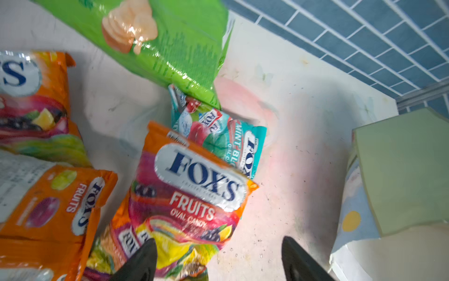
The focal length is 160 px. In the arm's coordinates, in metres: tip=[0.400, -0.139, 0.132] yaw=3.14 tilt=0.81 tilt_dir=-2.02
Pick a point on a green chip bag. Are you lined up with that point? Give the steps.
Green chip bag: at (169, 43)
Where the gripper would land if lowered vertically: (191, 228)
Offset right in the picture ≈ -0.032 m
Offset up in the picture ≈ 0.168 m
Picture right, in the arm's axes = (cos(yaw), sin(yaw)) = (cos(3.14), sin(3.14)) = (-1.000, 0.002)
Picture up, in the arm's axes = (-sin(yaw), cos(yaw)) = (-0.002, -1.000)
Move = offset right × picture right + offset up × picture up = -0.032 × (-1.000, 0.002) + 0.168 × (-0.002, -1.000) = (0.032, -0.168) m
New position = tip + move = (0.400, -0.139) + (0.032, -0.168) = (0.432, -0.307) m
Distance to move = √(0.032² + (-0.168)²) = 0.171 m
Lined up (within 0.02 m)? 0.171 ≥ 0.02, so no
